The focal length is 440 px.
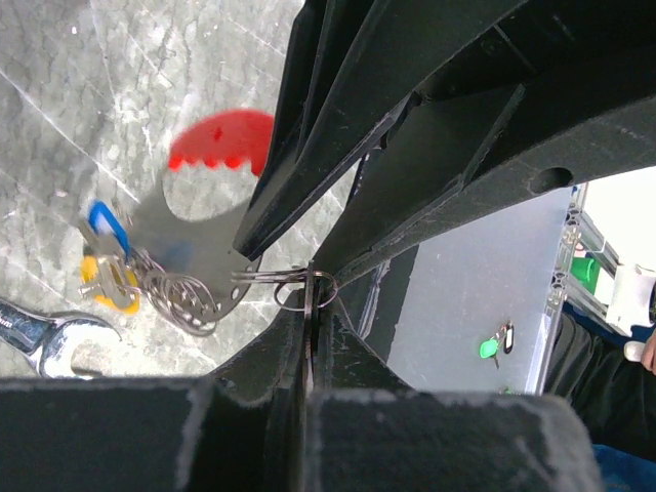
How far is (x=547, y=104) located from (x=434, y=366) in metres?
0.49

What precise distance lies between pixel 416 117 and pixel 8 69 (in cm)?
24.2

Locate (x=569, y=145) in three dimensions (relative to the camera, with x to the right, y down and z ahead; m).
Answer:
(0.051, -0.021, 0.092)

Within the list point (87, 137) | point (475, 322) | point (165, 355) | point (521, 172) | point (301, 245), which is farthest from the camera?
point (475, 322)

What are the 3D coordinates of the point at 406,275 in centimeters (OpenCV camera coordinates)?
(8.7, 3.2, 48.9)

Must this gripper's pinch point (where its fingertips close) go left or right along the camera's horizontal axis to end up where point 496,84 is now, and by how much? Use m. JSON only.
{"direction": "right", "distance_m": 0.047}

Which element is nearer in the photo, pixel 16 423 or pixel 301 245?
pixel 16 423

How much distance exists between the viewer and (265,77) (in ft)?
1.17

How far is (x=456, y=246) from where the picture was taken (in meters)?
0.55

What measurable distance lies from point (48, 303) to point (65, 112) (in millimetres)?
117

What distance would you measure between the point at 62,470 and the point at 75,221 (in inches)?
11.25

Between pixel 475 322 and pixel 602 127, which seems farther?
pixel 475 322

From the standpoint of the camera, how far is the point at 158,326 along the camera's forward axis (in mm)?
317

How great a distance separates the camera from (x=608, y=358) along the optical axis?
1.00m

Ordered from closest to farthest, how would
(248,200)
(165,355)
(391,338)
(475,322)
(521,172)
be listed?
(521,172)
(165,355)
(248,200)
(391,338)
(475,322)

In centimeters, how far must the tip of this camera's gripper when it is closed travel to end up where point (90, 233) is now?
20.2

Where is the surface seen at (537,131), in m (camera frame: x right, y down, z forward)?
(0.046, -0.025, 0.096)

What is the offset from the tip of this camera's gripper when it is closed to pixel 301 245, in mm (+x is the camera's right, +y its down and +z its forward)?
(-20, -19, 247)

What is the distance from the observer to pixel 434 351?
1.769 ft

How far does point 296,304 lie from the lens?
12.7cm

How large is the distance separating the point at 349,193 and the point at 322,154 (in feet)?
1.06

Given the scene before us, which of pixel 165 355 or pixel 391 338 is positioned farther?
pixel 391 338

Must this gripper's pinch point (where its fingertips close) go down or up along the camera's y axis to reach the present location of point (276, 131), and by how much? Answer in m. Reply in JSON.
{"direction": "up", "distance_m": 0.053}

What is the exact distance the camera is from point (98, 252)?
28.7cm

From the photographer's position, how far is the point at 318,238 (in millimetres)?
409

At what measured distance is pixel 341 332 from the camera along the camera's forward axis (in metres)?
0.10

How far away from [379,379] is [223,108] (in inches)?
11.87
